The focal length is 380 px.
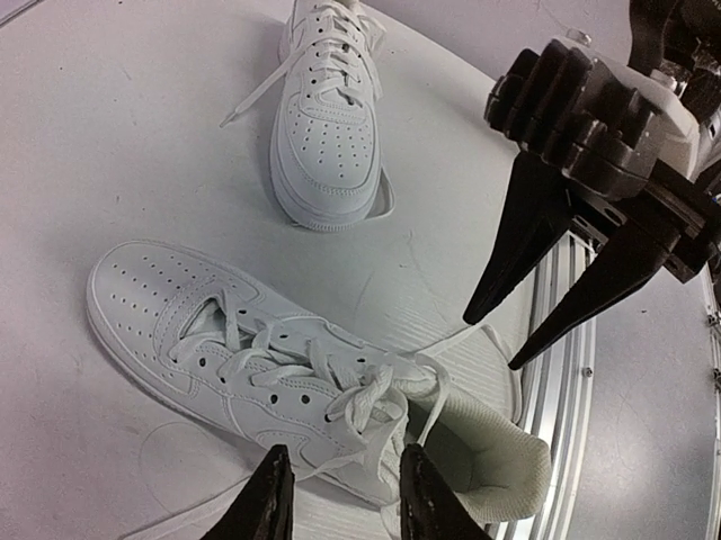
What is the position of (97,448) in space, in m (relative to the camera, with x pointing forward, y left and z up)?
(0.184, 0.158, -0.116)

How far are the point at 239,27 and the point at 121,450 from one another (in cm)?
44.5

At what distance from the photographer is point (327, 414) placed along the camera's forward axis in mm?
152

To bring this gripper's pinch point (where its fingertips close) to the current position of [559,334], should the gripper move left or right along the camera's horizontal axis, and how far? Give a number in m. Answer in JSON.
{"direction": "right", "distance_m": 0.082}

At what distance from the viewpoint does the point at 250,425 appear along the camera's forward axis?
167mm

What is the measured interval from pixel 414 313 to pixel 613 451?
27.9 centimetres

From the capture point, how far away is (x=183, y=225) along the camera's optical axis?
267mm

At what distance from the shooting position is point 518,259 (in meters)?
0.17

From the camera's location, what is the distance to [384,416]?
0.15m

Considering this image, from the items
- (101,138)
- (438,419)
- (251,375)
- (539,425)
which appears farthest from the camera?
(539,425)

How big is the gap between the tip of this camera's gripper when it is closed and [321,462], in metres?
0.08

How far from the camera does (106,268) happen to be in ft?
0.61

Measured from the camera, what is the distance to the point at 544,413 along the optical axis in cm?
29.9

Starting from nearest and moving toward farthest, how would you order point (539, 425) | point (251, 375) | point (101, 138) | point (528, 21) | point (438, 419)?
point (251, 375)
point (438, 419)
point (101, 138)
point (539, 425)
point (528, 21)

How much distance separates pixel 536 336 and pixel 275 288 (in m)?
0.19

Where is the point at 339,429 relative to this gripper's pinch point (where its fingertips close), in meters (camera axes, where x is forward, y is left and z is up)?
(0.054, 0.005, -0.016)

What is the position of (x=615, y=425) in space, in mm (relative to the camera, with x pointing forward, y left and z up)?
(322, -287, -177)

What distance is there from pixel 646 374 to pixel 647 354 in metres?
0.03

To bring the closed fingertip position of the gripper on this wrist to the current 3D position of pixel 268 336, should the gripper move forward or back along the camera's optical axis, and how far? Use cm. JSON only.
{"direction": "forward", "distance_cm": 7.9}

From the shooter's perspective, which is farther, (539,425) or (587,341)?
(587,341)

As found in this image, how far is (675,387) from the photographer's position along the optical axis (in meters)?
0.40

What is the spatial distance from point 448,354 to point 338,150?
0.604 ft

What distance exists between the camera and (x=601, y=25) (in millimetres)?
427

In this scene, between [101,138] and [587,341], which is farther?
[587,341]

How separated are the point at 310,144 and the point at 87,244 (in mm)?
181

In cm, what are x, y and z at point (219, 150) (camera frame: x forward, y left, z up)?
(30.6, 11.2, 9.6)
